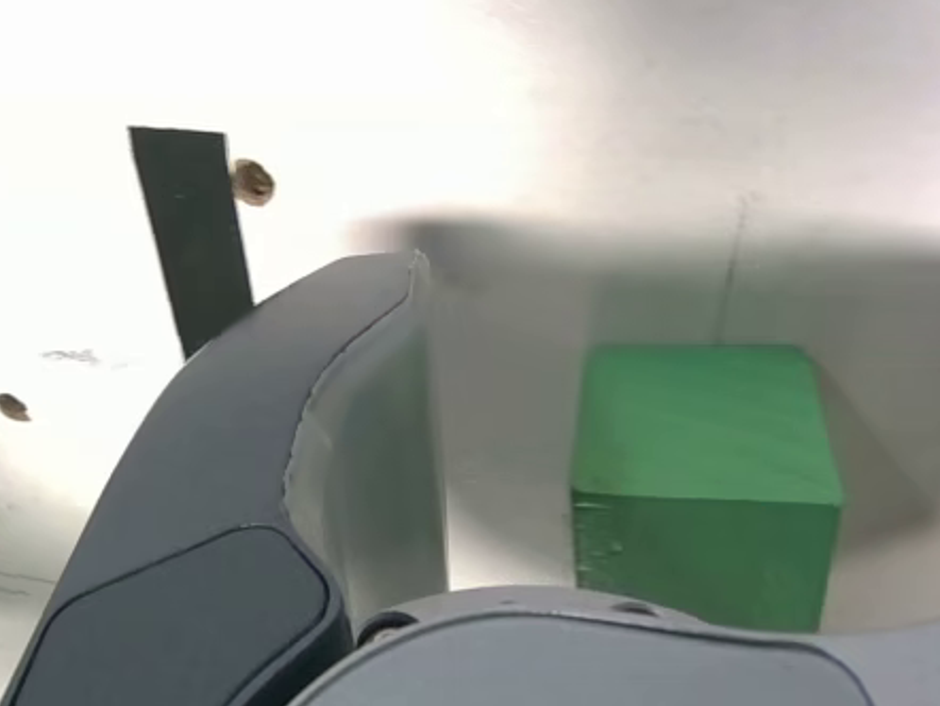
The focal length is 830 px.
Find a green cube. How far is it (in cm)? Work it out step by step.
Pixel: (709, 481)
Opposite edges: (571, 488), (843, 488)
Size in pixels = 843 - 571 = 272 px
Real size ≈ 4.0 cm
Depth = focal length * real size / size in pixels = 830 * 4.0 / 272 = 12.2 cm
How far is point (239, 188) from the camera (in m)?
0.157
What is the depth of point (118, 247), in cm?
17.1
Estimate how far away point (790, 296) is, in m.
0.144
